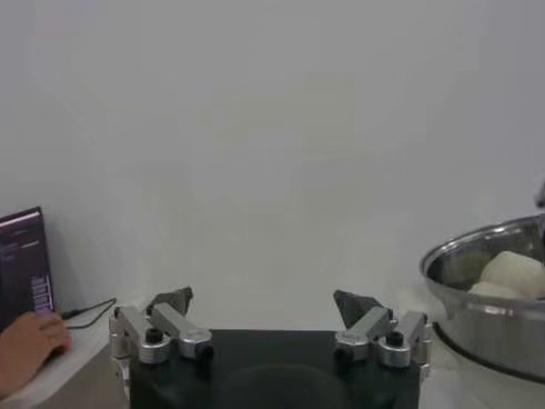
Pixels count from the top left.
Let me know the depth of the surface at (135, 136).
(1) 38.0 cm (2) 19.1 cm (3) 75.3 cm (4) 149.4 cm
=> (3) 75.3 cm
Tell me the distance from the viewpoint to the surface at (486, 209).
(1) 44.7 cm (2) 70.0 cm
=> (2) 70.0 cm
Distance, the surface at (389, 76) to the surface at (371, 198)?
(1) 12.6 cm (2) 23.1 cm
=> (2) 23.1 cm
Looking at this photo, what's the depth of the surface at (90, 122)?
(1) 157.1 cm (2) 76.0 cm
=> (2) 76.0 cm
Tell me the distance from the viewpoint to the surface at (412, 77).
(1) 33.5 cm (2) 16.2 cm (3) 7.8 cm (4) 69.4 cm
=> (4) 69.4 cm
Quick one: depth of the surface at (363, 198)?
(1) 17.5 cm (2) 72.1 cm (3) 146.1 cm (4) 35.6 cm
=> (2) 72.1 cm
Could you estimate how far the surface at (389, 76) is from the camera?
(1) 69.8 cm (2) 46.1 cm
=> (1) 69.8 cm
What's the depth to the surface at (371, 198)?
(1) 106.6 cm (2) 71.9 cm
=> (2) 71.9 cm
